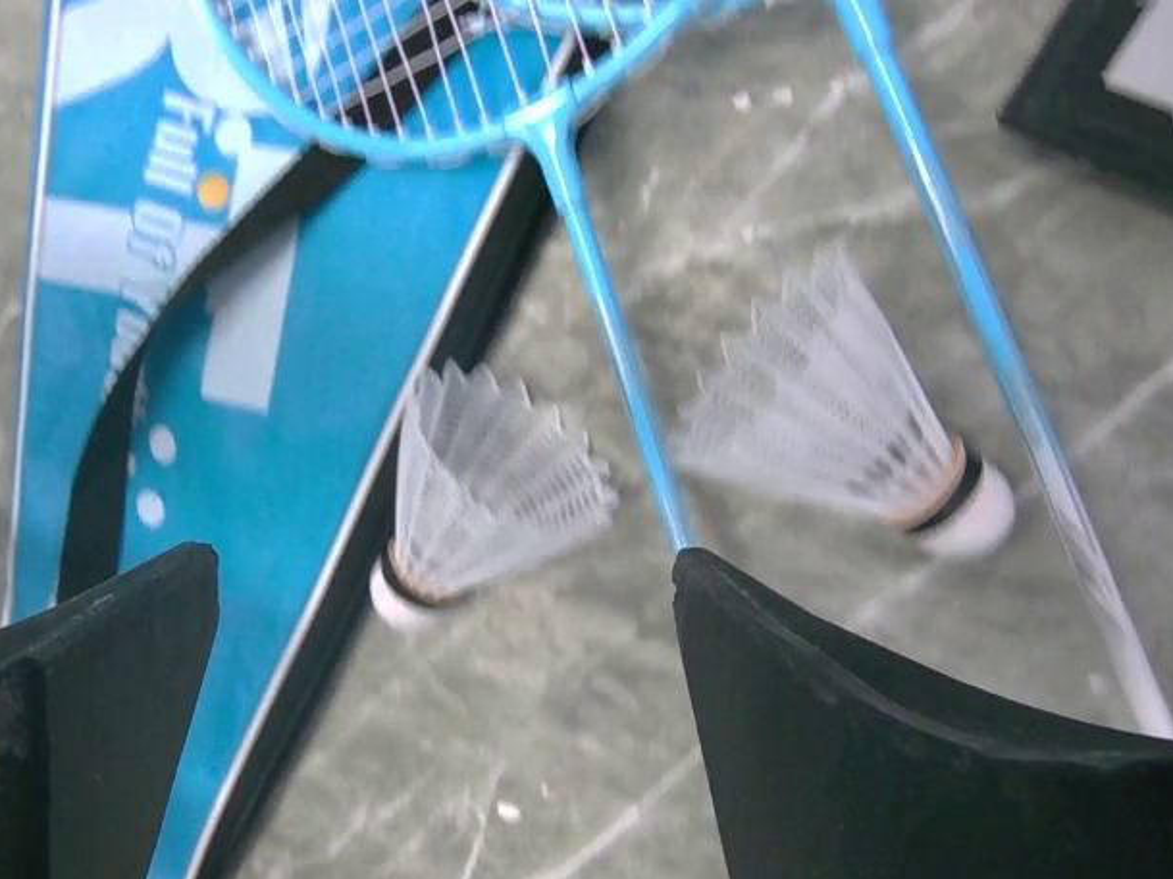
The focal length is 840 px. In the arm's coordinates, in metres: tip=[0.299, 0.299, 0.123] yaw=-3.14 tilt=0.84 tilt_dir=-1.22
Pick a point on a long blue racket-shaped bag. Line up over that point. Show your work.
Long blue racket-shaped bag: pixel (278, 386)
Where the gripper would land: (578, 492)
Error right in the image ≈ -0.098 m
Error up in the image ≈ 0.030 m
Image right, in the arm's axes = (cos(yaw), sin(yaw)) = (cos(-3.14), sin(-3.14)) = (-1.000, -0.002)
Image up, in the arm's axes = (-sin(yaw), cos(yaw)) = (0.002, -1.000)
Move = error right · image right + error up · image up = -0.098 · (-1.000, -0.002) + 0.030 · (0.002, -1.000) = (0.098, -0.030) m
Goal = tip + move = (0.299, 0.299) + (0.098, -0.030) = (0.397, 0.269) m
Length of the move = √(0.098² + (-0.030)²) = 0.102 m
Lined up before moving (within 0.02 m)? 0.102 ≥ 0.02, so no
